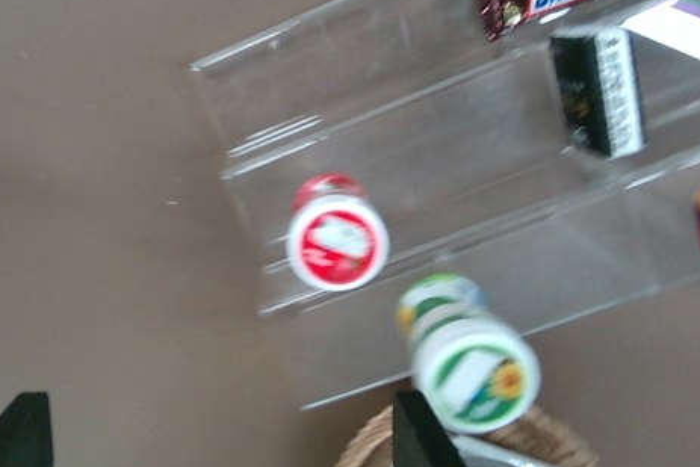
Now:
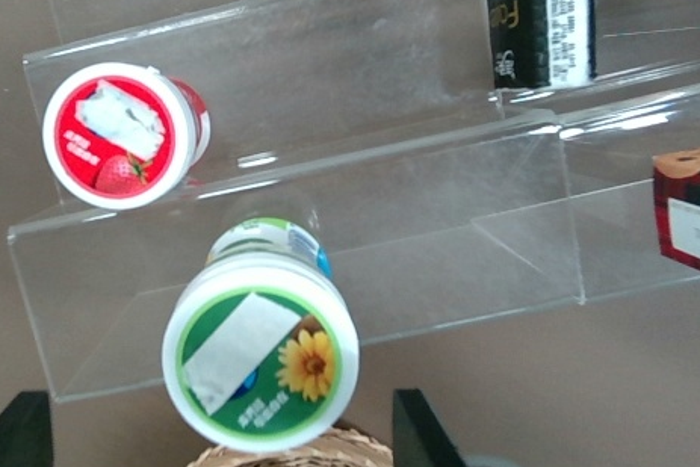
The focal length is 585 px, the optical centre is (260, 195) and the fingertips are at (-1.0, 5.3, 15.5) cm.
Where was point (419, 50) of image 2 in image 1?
[509, 123]
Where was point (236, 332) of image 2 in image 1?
[467, 370]
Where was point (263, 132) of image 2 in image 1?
[405, 198]
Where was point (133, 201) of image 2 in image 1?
[356, 284]
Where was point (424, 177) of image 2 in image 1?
[537, 233]
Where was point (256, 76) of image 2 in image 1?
[393, 159]
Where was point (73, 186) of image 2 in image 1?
[316, 281]
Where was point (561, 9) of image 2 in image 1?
[616, 105]
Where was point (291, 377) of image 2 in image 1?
[498, 389]
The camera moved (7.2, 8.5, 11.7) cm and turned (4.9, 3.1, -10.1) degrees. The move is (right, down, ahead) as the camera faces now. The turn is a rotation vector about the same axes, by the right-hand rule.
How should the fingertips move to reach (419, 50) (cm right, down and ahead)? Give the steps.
Same point in image 1: (509, 123)
Lens distortion: small
Without the rotation = (509, 123) rotated by (-4.9, -3.1, 10.1) degrees = (476, 215)
Disparity in y = 215 − 50 = 165 px
Pixels from centre = 215 − 195 = 20 px
Depth = (focal length × move down − pixels from centre × move ahead) ÷ disparity = (585 × 8.5 − 20 × 11.7) ÷ 165 = (4972.5 − 234) ÷ 165 = 4738.5 ÷ 165 = 28.7 cm
Right of the camera = (x − centre x) × depth ÷ focal length = (419 − 260) × 28.7 ÷ 585 = 7.8 cm
Down from the camera = (y − centre y) × depth ÷ focal length = (50 − 195) × 28.7 ÷ 585 = -7.1 cm
From the fingertips = (right, down, depth) − fingertips = (7.8, -7.1, 28.7) − (-1.0, 5.3, 15.5) = (8.8, -12.4, 13.2) cm
Between the fingers? no
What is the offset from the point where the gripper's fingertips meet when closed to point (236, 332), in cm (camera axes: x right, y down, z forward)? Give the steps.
Same point in image 1: (467, 370)
Lens distortion: small
Without the rotation = (467, 370) rotated by (-4.9, -3.1, 10.1) degrees = (400, 454)
Disparity in x = 400 − 236 = 164 px
Pixels from centre = 400 − 260 = 140 px
Depth = (focal length × move right − pixels from centre × move ahead) ÷ disparity = (585 × 7.2 − 140 × 11.7) ÷ 164 = (4212 − 1638) ÷ 164 = 2574 ÷ 164 = 15.7 cm
Right of the camera = (x − centre x) × depth ÷ focal length = (236 − 260) × 15.7 ÷ 585 = -0.6 cm
Down from the camera = (y − centre y) × depth ÷ focal length = (332 − 195) × 15.7 ÷ 585 = 3.7 cm
From the fingertips = (right, down, depth) − fingertips = (-0.6, 3.7, 15.7) − (-1.0, 5.3, 15.5) = (0.4, -1.6, 0.2) cm
Between the fingers? maybe
